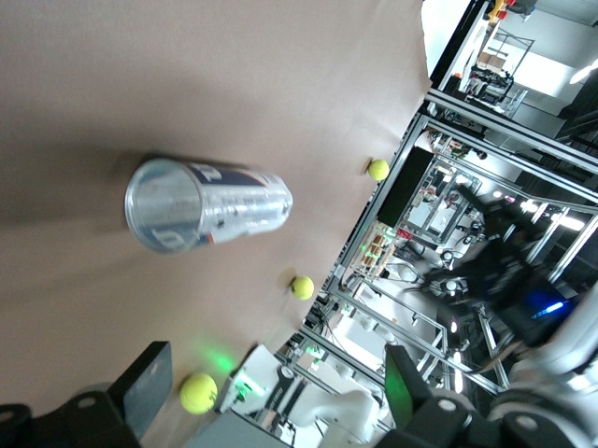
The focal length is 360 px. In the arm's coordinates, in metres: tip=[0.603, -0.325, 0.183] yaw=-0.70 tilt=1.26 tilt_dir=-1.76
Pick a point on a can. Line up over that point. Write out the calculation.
Can: at (210, 203)
Spot straight below the gripper: (16, 184)
Gap right in the image ≈ 0.079 m
Gap up in the image ≈ -0.076 m
Image right, in the arm's axes = (cos(yaw), sin(yaw)) = (cos(-0.70), sin(-0.70)) = (0.765, -0.644)
Image up, in the arm's axes = (-sin(yaw), cos(yaw)) = (0.644, 0.765)
Move = gap right · image right + gap up · image up = 0.079 · (0.765, -0.644) + (-0.076) · (0.644, 0.765) = (0.011, -0.109) m
Target = tip + move = (0.603, -0.325) + (0.011, -0.109) = (0.614, -0.434) m
Length of the move = √(0.011² + (-0.109)²) = 0.110 m
Already lined up (within 0.02 m)? 0.110 ≥ 0.02, so no
